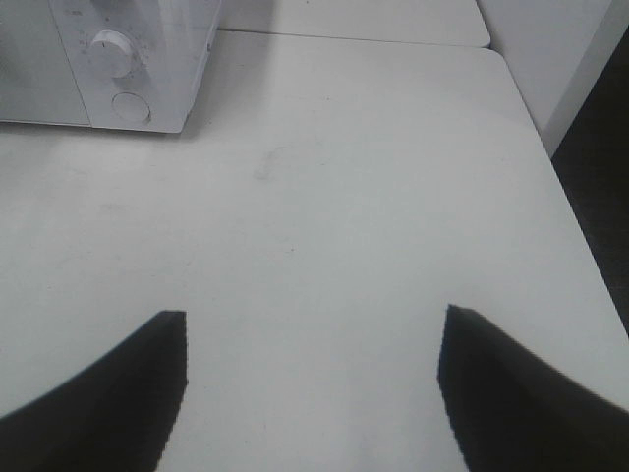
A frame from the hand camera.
Give me the depth of the round button near 130,107. ~49.2 centimeters
Find the true width of the round button near 130,107. ~3.5 centimeters
